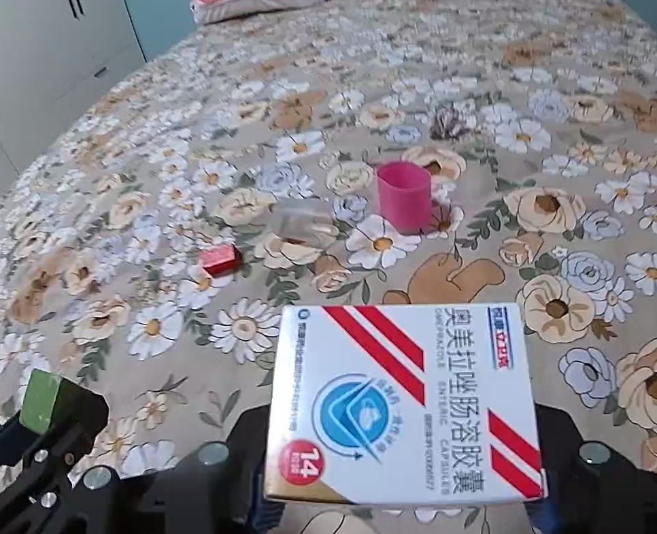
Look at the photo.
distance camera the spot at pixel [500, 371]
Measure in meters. Close to 0.076 m.
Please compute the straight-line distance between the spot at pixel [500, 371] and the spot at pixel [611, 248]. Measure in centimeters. ~36.5 cm
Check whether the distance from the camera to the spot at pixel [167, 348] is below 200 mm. No.
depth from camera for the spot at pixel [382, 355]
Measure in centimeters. The spot at pixel [382, 355] sits about 8.2 cm away.
